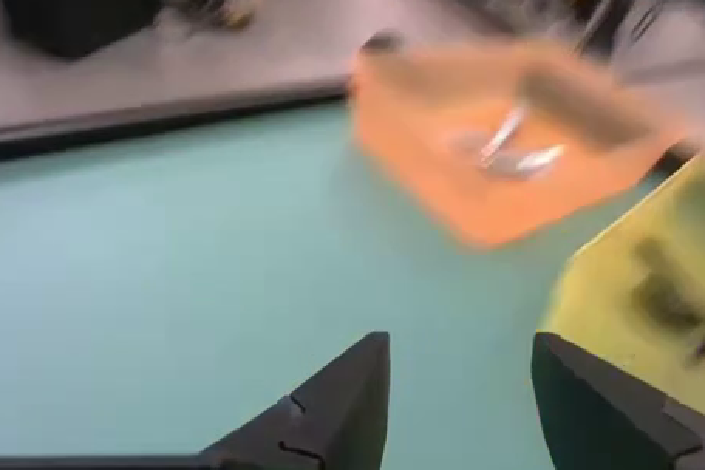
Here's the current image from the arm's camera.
Query: how far forward along the approach axis is the orange tray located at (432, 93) relative to the finger tips
(Unit: cm) Digits only.
Result: 40.2
Query: How far should the fingers shift up or down, in the wrist frame, to be in line with the orange tray? (Unit: cm) Digits only. Positive means down.
Result: -4.8
